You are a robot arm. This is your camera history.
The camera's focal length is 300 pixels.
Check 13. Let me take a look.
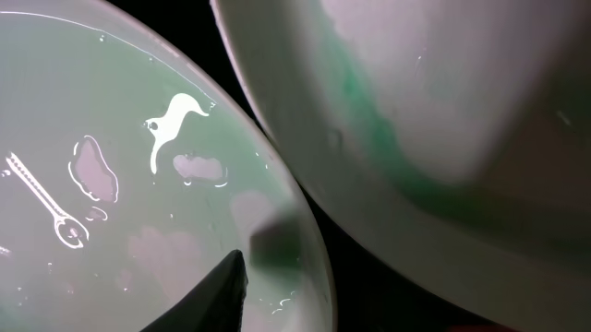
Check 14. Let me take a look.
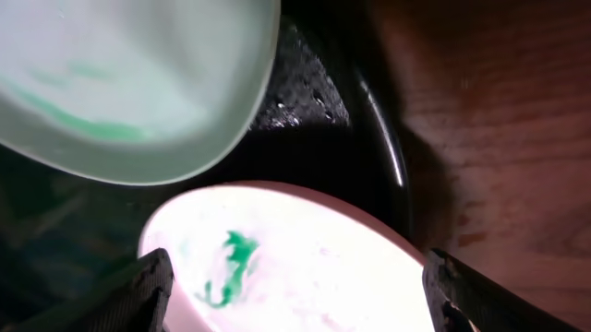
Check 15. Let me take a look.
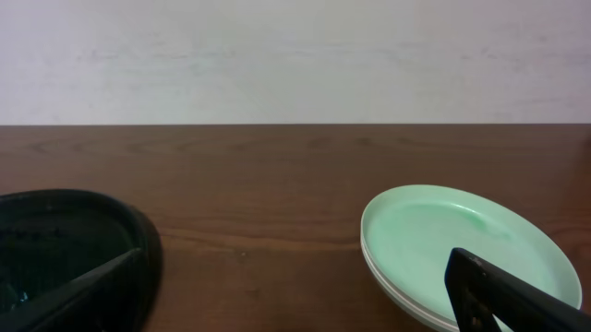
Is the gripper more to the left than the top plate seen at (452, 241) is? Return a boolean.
True
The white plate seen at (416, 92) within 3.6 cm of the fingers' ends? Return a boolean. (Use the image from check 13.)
False
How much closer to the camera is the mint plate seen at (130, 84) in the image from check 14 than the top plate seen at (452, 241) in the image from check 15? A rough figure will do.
19 cm
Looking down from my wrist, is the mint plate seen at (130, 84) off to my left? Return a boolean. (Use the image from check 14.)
True
